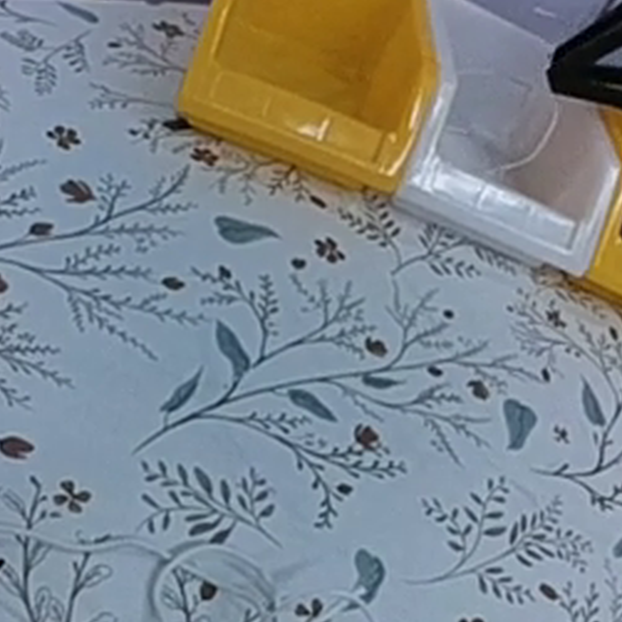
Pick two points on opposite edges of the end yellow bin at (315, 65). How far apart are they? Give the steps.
Physical size ≈ 12.2 cm
Edges: (210, 11), (435, 103)
Size in pixels = √((435 - 210)² + (103 - 11)²) = 243 px
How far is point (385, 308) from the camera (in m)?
0.405
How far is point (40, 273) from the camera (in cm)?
33.7
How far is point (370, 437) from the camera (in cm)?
34.8
